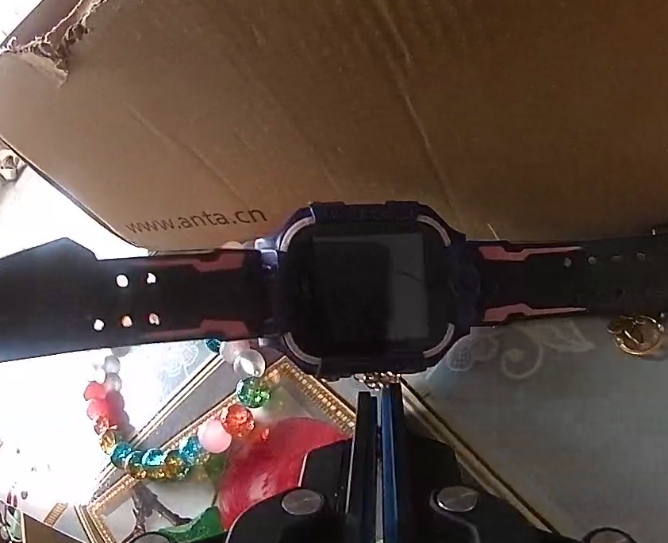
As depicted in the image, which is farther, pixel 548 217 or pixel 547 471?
pixel 548 217

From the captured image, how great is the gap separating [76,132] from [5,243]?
1.93 meters

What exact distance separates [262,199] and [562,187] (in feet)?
0.33

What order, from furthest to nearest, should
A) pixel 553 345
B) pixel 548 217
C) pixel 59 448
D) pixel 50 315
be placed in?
pixel 59 448, pixel 548 217, pixel 553 345, pixel 50 315

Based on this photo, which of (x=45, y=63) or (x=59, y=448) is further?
(x=59, y=448)

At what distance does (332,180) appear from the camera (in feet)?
0.51

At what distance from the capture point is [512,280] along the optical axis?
118mm

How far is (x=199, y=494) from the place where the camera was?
14.4 centimetres

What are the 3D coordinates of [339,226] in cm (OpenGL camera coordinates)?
(0.1, 1.0, -11.4)

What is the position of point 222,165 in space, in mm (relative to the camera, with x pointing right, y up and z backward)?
(-38, 36, -160)

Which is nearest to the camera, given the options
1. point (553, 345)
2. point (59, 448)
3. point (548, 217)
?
point (553, 345)

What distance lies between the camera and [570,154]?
4.55 inches

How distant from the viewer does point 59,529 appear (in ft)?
0.53

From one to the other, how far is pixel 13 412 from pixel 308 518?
8.74 inches

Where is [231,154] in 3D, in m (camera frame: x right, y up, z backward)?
(-0.034, 0.038, -0.153)

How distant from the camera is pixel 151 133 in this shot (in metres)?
0.15

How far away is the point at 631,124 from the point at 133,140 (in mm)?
153

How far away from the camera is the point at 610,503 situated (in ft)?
0.30

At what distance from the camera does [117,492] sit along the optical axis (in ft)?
0.52

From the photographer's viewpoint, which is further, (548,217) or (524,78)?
(548,217)

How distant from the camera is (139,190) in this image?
0.18 m

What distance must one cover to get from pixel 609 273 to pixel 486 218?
4.6 cm

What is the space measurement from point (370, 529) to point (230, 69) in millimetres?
112
